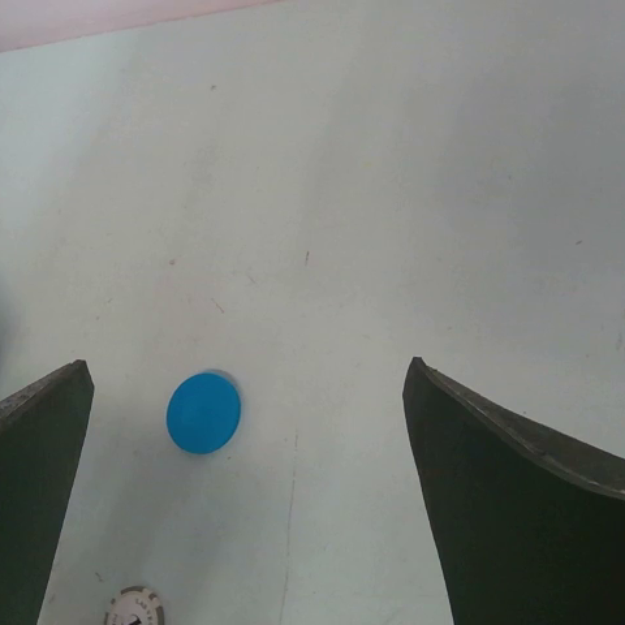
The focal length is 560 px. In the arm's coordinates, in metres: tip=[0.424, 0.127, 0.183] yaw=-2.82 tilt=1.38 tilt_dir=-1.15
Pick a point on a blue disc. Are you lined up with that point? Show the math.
Blue disc: at (206, 406)
Going straight down, the gripper lands at: (393, 480)
Offset right in the picture ≈ -0.110 m
Offset up in the picture ≈ 0.052 m
Picture right, in the arm's axes = (cos(yaw), sin(yaw)) = (cos(-2.82), sin(-2.82)) = (-0.949, -0.316)
Picture up, in the arm's axes = (-sin(yaw), cos(yaw)) = (0.316, -0.949)
Move = offset right × picture right + offset up × picture up = -0.110 × (-0.949, -0.316) + 0.052 × (0.316, -0.949) = (0.121, -0.015) m
Target = tip + move = (0.424, 0.127) + (0.121, -0.015) = (0.545, 0.112) m
Distance to move = √(0.121² + (-0.015)²) = 0.122 m
Lined up (within 0.02 m)? 0.122 ≥ 0.02, so no
